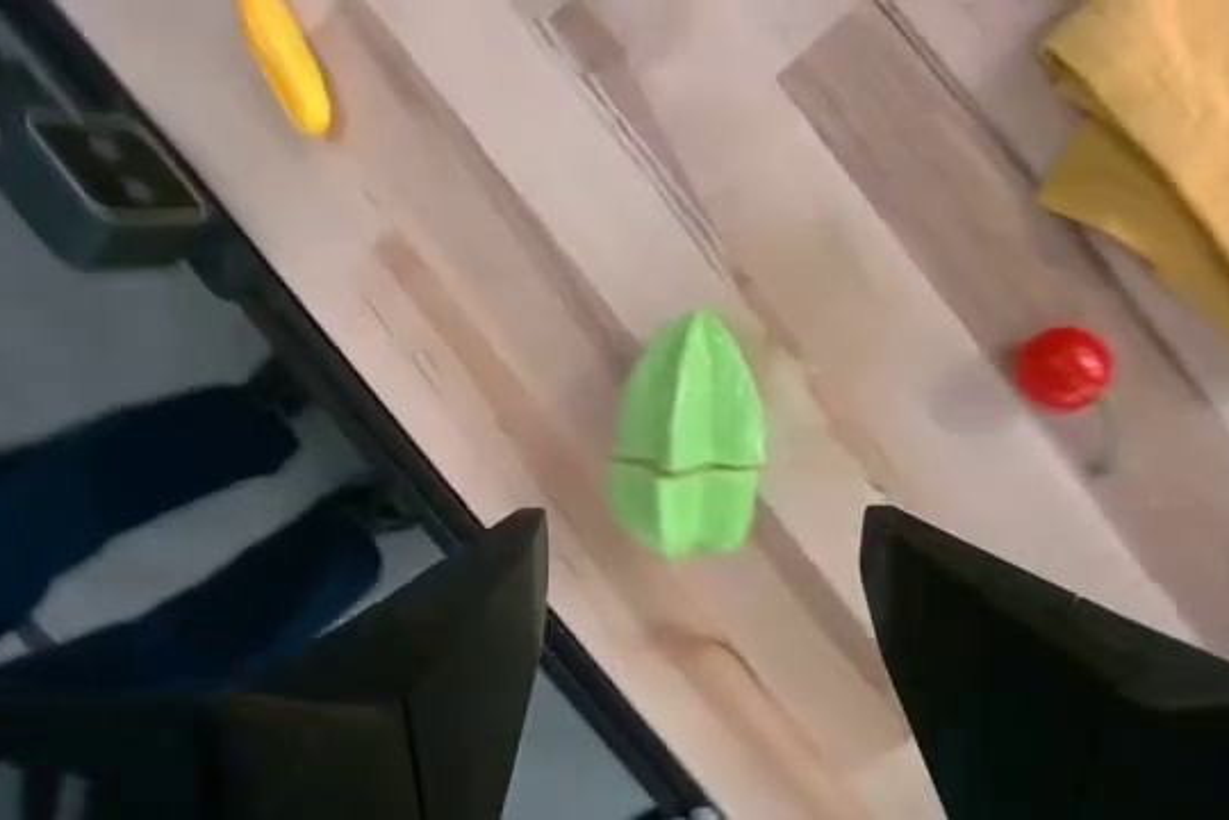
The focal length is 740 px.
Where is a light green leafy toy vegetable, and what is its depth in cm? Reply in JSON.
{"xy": [688, 458], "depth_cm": 22.3}
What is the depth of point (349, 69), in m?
0.256
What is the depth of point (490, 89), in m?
0.249
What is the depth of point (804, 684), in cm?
27.6
